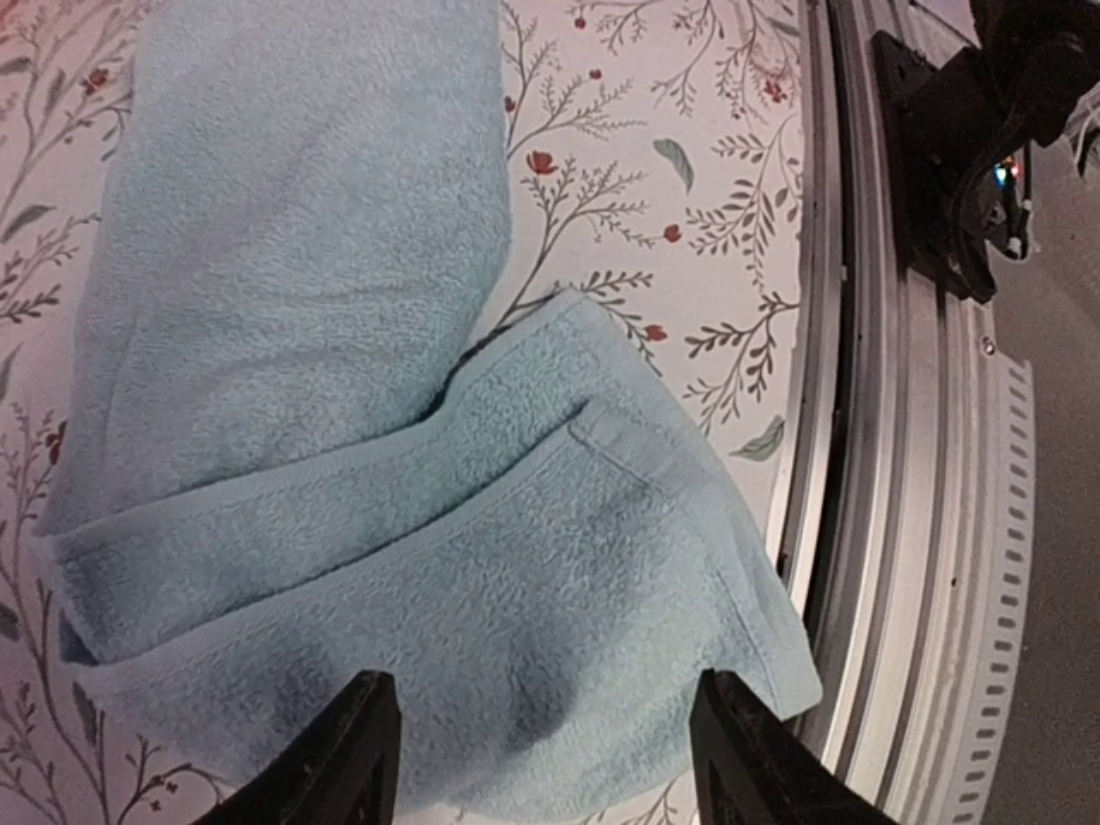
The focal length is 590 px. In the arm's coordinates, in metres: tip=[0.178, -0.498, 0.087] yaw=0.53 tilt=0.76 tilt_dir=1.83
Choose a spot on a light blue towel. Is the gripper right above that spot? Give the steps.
Light blue towel: pixel (556, 609)
Going straight down, the gripper lands at: (499, 658)
Error right in the image ~ 0.016 m
Error up in the image ~ 0.013 m
Image right, in the arm's axes = (cos(yaw), sin(yaw)) = (cos(0.53), sin(0.53)) = (0.863, 0.506)
Image up, in the arm's axes = (-sin(yaw), cos(yaw)) = (-0.506, 0.863)
Move = error right * image right + error up * image up = 0.016 * (0.863, 0.506) + 0.013 * (-0.506, 0.863) = (0.007, 0.019) m
New position = tip + move = (0.178, -0.498) + (0.007, 0.019) = (0.185, -0.479) m
Length of the move = sqrt(0.007**2 + 0.019**2) = 0.02025 m
Lined up (within 0.02 m)? 0.02025 >= 0.02, so no
